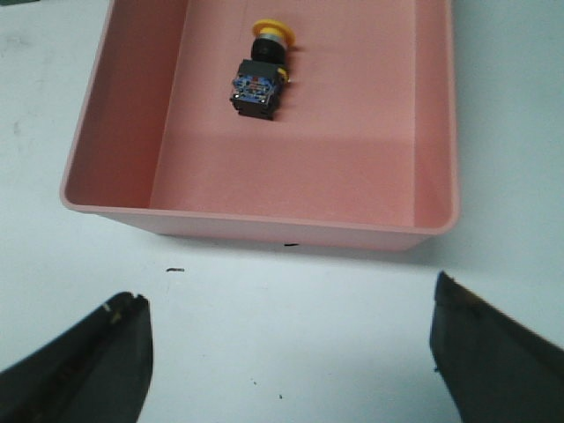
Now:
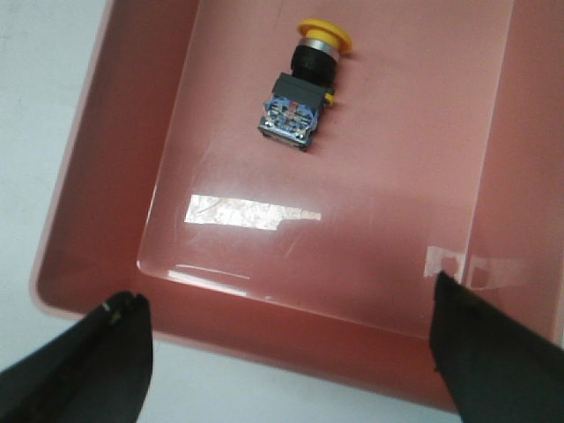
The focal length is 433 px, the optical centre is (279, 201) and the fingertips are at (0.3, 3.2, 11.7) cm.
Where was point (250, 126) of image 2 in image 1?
[228, 108]
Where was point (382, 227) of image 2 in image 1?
[342, 165]
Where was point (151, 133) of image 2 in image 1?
[151, 117]
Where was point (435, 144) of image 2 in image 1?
[374, 100]
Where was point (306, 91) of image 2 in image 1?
[263, 68]
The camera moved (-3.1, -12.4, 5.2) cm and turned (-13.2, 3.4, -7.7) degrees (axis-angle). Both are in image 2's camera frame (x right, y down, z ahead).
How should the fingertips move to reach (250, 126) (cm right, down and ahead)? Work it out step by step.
Same point in image 1: (228, 108)
Lens distortion: small
Corrected for the turn = (228, 108) rotated by (13.2, -3.4, 7.7) degrees = (218, -14)
Parallax in y = -14 − 126 = -140 px
Pixels from centre = -14 − 201 = -215 px
Depth = (focal length × move down − pixels from centre × move ahead) / parallax = (433 × (-12.4) − (-215) × 5.2) / (-140) = (-5369.2 − (-1118)) / (-140) = -4251.2 / (-140) = 30.4 cm
Right of the camera = (x − centre x) × depth / focal length = (250 − 279) × 30.4 / 433 = -2.0 cm
Down from the camera = (y − centre y) × depth / focal length = (126 − 201) × 30.4 / 433 = -5.3 cm
Offset = (right, down, depth) − fingertips = (-2.0, -5.3, 30.4) − (0.3, 3.2, 11.7) = (-2.3, -8.5, 18.7) cm
Is that point where the fingertips would close? no
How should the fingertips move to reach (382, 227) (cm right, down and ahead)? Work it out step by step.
Same point in image 1: (342, 165)
Lens distortion: small
Corrected for the turn = (342, 165) rotated by (13.2, -3.4, 7.7) degrees = (329, 69)
Parallax in y = 69 − 227 = -158 px
Pixels from centre = 69 − 201 = -132 px
Depth = (focal length × move down − pixels from centre × move ahead) / parallax = (433 × (-12.4) − (-132) × 5.2) / (-158) = (-5369.2 − (-686.4)) / (-158) = -4682.8 / (-158) = 29.6 cm
Right of the camera = (x − centre x) × depth / focal length = (382 − 279) × 29.6 / 433 = 7.0 cm
Down from the camera = (y − centre y) × depth / focal length = (227 − 201) × 29.6 / 433 = 1.8 cm
Offset = (right, down, depth) − fingertips = (7.0, 1.8, 29.6) − (0.3, 3.2, 11.7) = (6.7, -1.4, 17.9) cm
Is that point where the fingertips would close? no
